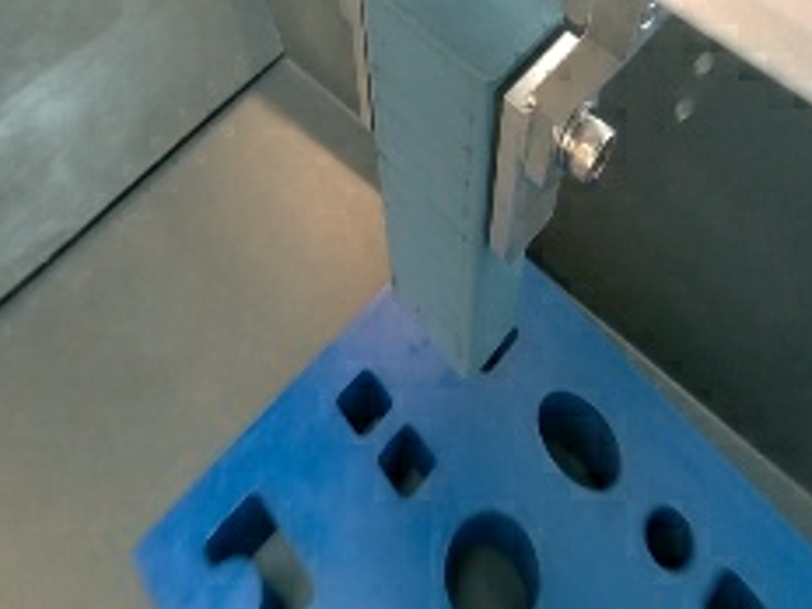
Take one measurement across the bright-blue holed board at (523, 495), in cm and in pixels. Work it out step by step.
Real size ≈ 27.2 cm
Edge pixels: (187, 495), (757, 495)
Size in pixels = 757 − 187 = 570 px
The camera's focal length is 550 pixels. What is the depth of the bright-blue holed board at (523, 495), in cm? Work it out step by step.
Depth = focal length × real size / size in pixels = 550 × 27.2 / 570 = 26.2 cm
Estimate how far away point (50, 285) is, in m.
0.382
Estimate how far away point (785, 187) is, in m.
0.255
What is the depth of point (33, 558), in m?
0.302
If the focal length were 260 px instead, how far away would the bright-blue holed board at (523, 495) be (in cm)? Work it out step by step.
Depth = focal length × real size / size in pixels = 260 × 27.2 / 570 = 12.4 cm
